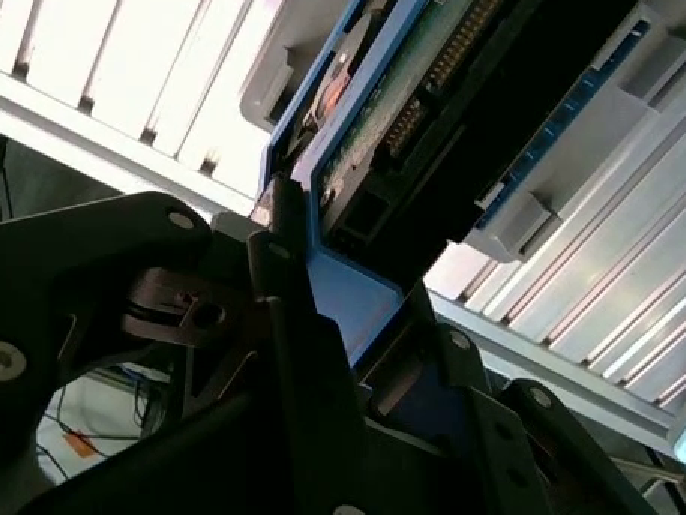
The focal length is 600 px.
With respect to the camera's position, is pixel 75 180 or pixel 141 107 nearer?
pixel 141 107

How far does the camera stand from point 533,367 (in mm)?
463

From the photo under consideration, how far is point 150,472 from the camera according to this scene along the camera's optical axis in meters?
0.066

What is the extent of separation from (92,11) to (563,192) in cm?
29.7

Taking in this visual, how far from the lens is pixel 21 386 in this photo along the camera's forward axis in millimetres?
66

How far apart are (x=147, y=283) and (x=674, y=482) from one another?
1.760 m

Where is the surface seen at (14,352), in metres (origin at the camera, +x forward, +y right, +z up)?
(0.069, -0.040, -0.012)

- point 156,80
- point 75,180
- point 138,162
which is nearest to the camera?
point 156,80

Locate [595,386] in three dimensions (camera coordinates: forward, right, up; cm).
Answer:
(47.5, 19.6, -10.1)

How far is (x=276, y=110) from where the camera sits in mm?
321

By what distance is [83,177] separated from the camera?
1.193 meters

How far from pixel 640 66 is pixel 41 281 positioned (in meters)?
0.352

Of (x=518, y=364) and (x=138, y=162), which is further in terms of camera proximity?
(x=518, y=364)

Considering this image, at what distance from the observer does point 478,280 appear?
16.59 inches

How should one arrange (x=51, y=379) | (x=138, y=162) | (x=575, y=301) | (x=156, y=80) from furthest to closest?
(x=575, y=301) > (x=138, y=162) > (x=156, y=80) > (x=51, y=379)

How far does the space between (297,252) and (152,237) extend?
3.3cm

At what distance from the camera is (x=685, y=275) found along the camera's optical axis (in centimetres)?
42.9

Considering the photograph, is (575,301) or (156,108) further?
(575,301)

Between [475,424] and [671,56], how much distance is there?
0.305 m

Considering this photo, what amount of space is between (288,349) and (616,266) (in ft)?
1.261

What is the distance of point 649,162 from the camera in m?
0.385

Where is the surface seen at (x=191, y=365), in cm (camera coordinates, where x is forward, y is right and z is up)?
(10.9, -2.9, -2.0)

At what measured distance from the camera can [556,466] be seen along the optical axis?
11.6cm
